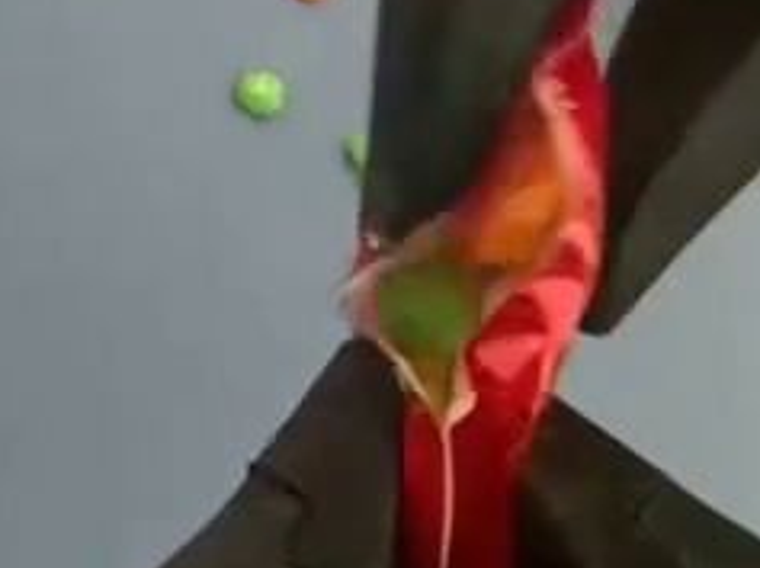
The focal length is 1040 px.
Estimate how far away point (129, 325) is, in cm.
24.4
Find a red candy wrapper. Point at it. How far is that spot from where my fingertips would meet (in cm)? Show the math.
Where the fingertips would meet: at (435, 380), depth ≈ 10.9 cm
Red candy wrapper: at (466, 300), depth ≈ 8.6 cm
Ahead = object depth - fingertip depth = 8.6 - 10.9 = -2.3 cm
Right of the fingertips ≈ 0.0 cm
Down from the fingertips ≈ -1.1 cm
Distance = sqrt(ahead^2 + right^2 + down^2) = sqrt((-2.3)^2 + 0.0^2 + (-1.1)^2) = 2.5 cm
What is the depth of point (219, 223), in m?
0.274
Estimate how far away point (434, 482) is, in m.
0.082
